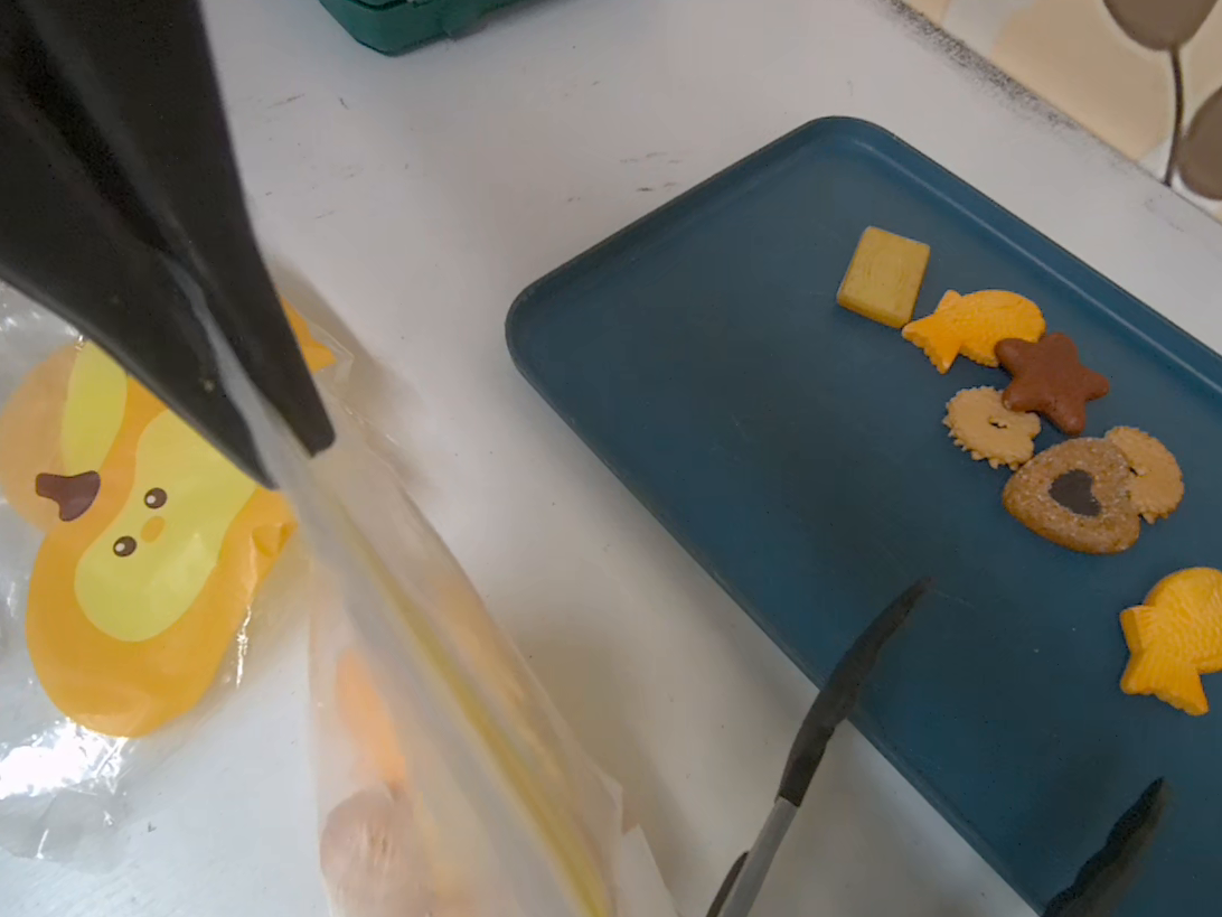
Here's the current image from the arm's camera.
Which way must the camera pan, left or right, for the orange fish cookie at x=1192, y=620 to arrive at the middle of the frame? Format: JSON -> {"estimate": "right"}
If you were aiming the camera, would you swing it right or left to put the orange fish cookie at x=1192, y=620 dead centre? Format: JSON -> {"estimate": "right"}
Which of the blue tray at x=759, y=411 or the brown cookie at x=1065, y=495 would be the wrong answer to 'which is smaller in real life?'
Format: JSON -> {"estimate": "the blue tray"}
